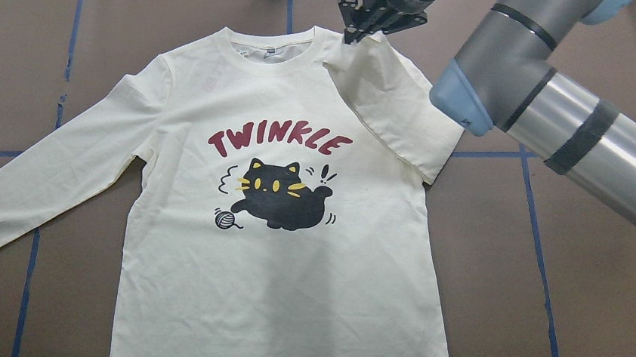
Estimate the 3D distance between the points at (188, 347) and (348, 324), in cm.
24.1
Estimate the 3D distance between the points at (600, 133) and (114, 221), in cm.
69.0
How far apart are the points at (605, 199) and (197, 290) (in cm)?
56.0
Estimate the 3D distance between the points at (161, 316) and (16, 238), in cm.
26.6
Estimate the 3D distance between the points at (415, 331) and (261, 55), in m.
0.554
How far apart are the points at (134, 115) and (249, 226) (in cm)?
28.7
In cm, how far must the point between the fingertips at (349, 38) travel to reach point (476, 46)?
24.9
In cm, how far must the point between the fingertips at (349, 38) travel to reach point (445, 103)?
25.2
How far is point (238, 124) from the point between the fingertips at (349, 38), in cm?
27.3
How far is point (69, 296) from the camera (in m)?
0.806
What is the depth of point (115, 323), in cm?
79.2
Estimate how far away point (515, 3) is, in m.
0.493
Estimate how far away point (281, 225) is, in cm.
84.9
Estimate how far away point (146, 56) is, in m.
0.969
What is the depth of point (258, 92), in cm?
93.1
